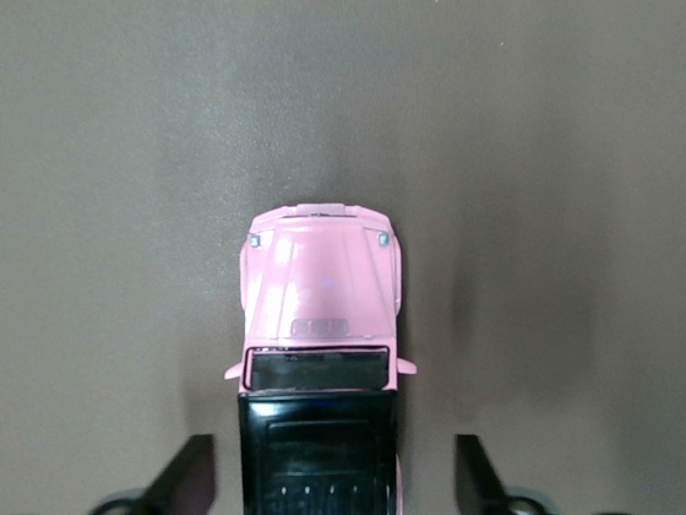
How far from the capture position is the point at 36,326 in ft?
0.568

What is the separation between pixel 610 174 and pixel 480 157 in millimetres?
48

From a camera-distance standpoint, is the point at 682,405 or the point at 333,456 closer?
the point at 333,456

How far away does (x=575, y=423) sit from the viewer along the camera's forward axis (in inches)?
6.80

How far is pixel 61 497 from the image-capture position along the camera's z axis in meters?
0.178

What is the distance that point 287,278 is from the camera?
14.5 cm

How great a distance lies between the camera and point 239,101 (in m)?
0.166

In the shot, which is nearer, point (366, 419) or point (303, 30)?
point (366, 419)

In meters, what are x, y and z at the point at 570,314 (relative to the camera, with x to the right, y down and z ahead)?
(0.084, 0.021, 0.170)

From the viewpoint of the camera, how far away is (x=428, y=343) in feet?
0.562

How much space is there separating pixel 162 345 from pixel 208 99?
88 millimetres

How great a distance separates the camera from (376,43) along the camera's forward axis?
164 mm

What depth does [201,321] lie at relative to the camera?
0.564 ft

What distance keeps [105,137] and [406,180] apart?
0.344 feet

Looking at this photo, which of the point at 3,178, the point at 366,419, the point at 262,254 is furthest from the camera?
the point at 3,178

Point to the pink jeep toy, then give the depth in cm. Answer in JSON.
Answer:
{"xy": [321, 377], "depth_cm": 13.2}

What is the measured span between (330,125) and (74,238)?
98mm

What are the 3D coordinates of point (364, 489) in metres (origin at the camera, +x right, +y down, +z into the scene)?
(0.006, 0.063, 0.127)
